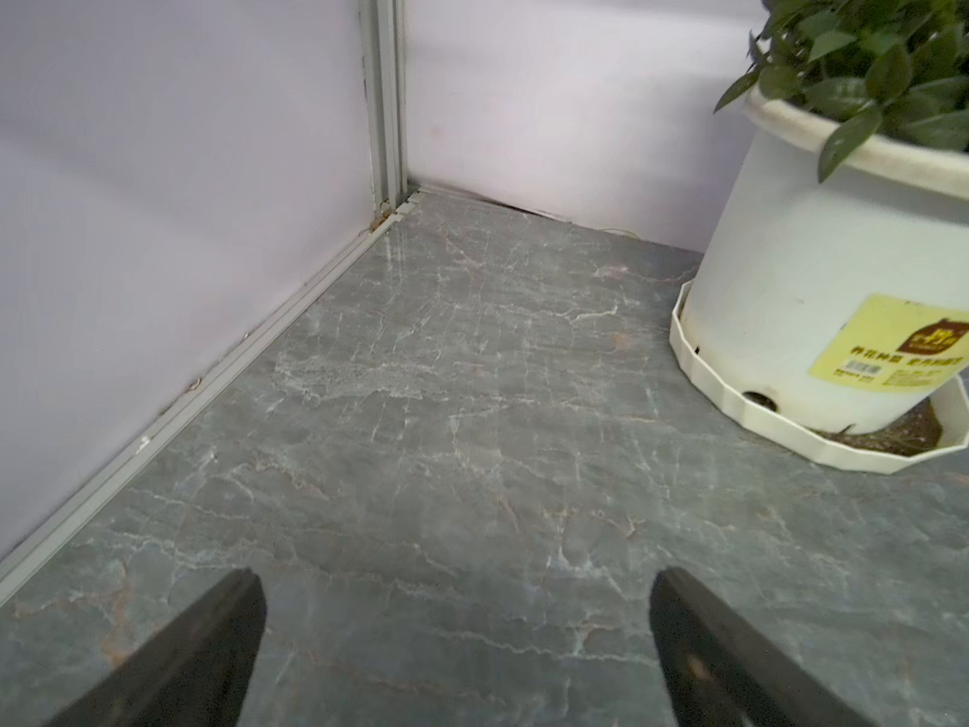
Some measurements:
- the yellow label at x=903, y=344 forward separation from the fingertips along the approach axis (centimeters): 11.1
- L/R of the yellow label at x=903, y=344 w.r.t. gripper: right
